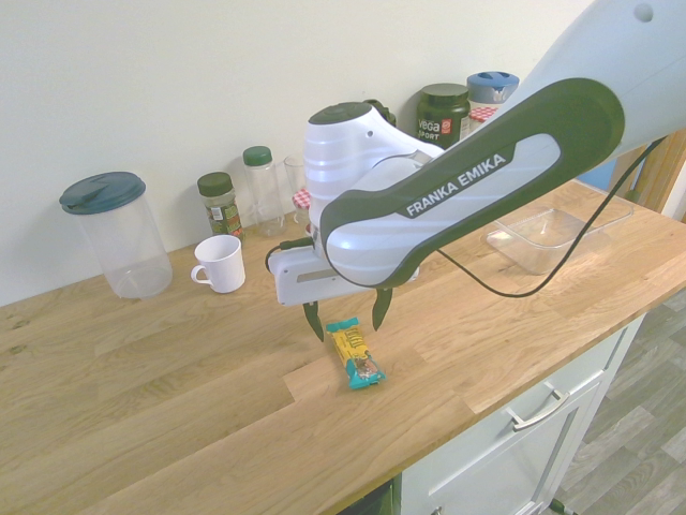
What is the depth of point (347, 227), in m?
0.355
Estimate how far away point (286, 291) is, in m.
0.550
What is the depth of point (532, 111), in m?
0.261
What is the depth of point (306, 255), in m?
0.533
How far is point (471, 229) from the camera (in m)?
0.315
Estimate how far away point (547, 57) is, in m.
0.282
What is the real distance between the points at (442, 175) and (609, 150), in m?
0.102
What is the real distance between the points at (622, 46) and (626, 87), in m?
0.023
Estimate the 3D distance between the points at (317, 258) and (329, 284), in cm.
4.8
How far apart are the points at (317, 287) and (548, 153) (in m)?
0.350
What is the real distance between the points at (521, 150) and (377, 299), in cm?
36.7
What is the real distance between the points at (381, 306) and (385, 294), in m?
0.023
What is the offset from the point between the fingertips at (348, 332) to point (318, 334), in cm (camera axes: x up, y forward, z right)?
0.2, -2.8, -4.5
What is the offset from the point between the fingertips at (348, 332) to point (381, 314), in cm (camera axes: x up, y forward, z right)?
3.0, -2.4, 4.8
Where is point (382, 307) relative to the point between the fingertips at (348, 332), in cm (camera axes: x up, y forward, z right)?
4.2, -3.3, 4.8
